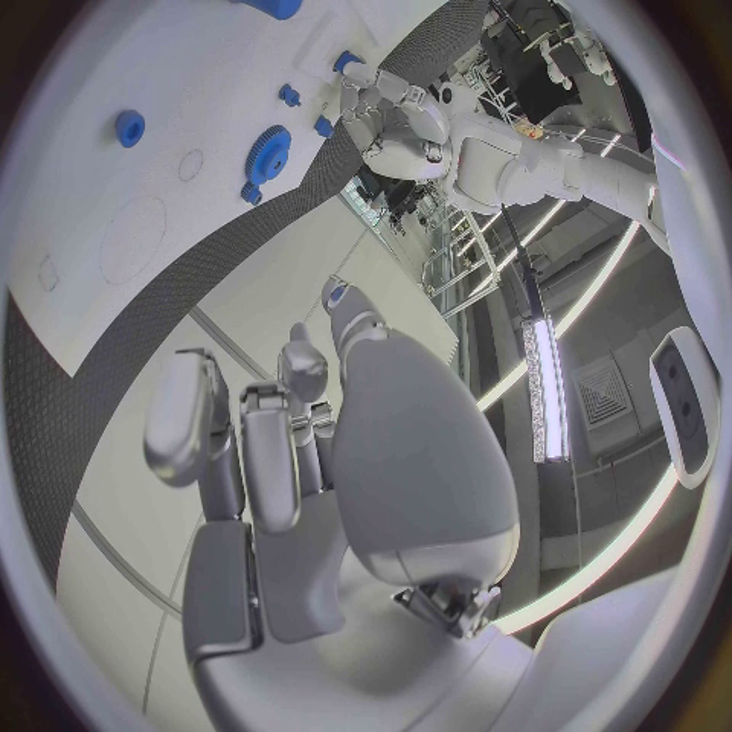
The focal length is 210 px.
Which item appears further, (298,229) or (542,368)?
(298,229)

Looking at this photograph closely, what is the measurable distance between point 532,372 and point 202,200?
0.829 metres

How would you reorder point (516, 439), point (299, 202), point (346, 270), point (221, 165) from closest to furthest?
point (221, 165), point (299, 202), point (346, 270), point (516, 439)

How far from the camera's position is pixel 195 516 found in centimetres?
83.4

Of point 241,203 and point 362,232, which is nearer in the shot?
point 241,203

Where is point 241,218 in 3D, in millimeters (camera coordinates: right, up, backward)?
(-175, 175, -246)

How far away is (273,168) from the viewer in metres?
0.180

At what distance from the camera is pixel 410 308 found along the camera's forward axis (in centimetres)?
148.4

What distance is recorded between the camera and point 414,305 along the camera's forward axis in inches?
58.65

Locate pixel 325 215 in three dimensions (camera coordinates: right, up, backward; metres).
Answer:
(-0.213, 0.743, -1.134)

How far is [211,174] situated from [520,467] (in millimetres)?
2686

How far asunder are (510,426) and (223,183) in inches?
111.83

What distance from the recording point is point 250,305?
35.59 inches

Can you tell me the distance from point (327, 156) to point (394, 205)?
181.6cm

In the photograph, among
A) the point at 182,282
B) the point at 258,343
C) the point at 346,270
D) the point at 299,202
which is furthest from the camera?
the point at 346,270

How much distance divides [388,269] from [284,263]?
70.2 cm

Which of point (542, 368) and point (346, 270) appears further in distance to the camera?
point (346, 270)

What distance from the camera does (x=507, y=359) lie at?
231.0 centimetres

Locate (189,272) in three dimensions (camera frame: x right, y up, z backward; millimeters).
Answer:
(-224, 99, -206)

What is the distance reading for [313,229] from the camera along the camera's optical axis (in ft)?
3.636

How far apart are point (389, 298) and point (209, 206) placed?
1329 millimetres

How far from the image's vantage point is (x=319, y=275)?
1160 mm

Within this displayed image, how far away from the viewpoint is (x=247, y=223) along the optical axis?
0.274 meters
